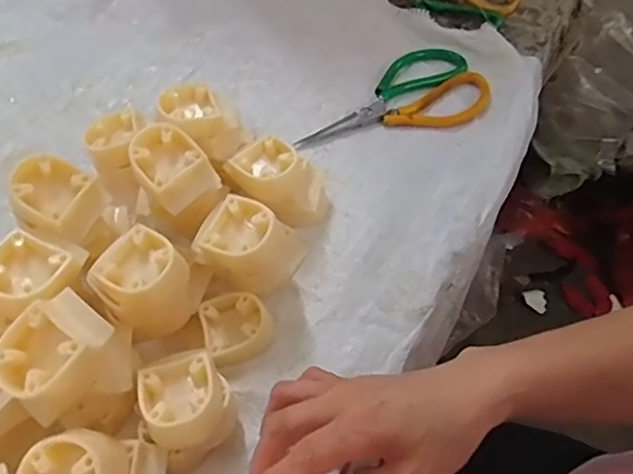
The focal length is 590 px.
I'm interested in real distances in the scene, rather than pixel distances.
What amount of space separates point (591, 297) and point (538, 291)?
0.356ft

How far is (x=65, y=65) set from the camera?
0.639m

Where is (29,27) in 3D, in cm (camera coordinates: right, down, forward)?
(-32.7, -23.8, 66.9)

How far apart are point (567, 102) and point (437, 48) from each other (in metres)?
0.598

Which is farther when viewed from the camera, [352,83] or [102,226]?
[352,83]

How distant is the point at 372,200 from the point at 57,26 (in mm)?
440

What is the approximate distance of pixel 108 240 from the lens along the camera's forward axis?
0.444 metres

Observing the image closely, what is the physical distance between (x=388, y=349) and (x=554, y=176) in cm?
84.5

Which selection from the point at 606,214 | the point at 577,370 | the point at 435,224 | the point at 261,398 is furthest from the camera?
the point at 606,214

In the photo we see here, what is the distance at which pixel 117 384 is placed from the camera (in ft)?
1.225

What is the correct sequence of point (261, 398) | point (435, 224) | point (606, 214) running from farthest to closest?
point (606, 214)
point (435, 224)
point (261, 398)

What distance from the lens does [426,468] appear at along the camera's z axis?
0.300m

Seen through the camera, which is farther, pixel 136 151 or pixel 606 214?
pixel 606 214

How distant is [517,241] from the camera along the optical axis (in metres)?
1.350

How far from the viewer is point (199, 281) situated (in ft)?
1.546

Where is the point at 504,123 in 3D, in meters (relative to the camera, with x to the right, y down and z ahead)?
(0.175, -0.105, 0.544)

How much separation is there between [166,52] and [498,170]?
37.8cm

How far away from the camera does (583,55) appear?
1.028 meters

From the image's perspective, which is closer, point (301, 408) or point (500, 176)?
point (301, 408)

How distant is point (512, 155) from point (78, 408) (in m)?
0.404

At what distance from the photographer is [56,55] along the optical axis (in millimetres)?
647

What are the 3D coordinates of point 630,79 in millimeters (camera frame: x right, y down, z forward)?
(559, -280, 1043)

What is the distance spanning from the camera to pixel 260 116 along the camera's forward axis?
0.594m
